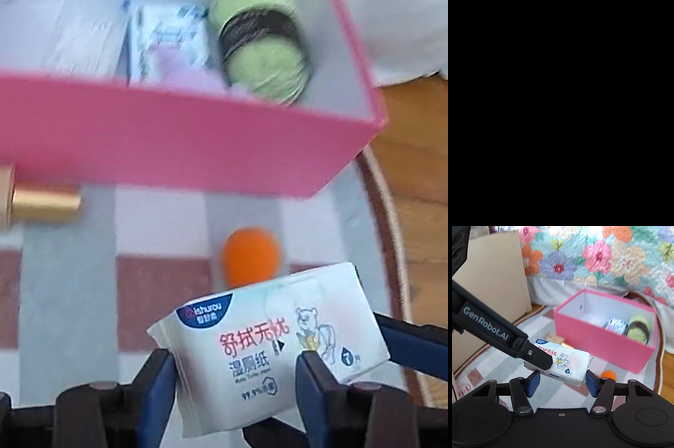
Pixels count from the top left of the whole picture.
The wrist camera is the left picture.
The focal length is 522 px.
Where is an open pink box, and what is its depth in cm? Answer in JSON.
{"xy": [158, 139], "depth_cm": 32.9}
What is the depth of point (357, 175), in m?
0.476
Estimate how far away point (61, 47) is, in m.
0.379
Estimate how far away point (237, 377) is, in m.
0.151
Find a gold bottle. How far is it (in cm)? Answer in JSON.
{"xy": [6, 199], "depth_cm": 30.4}
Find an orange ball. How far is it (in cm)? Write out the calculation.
Pixel: (248, 254)
Endpoints: (219, 262), (281, 247)
Size in the image = √((281 - 219)² + (262 - 247)²) = 64 px
Physical size ≈ 4.5 cm
Distance from the camera = focal length × physical size / size in the image = 522 × 4.5 / 64 = 36.7 cm
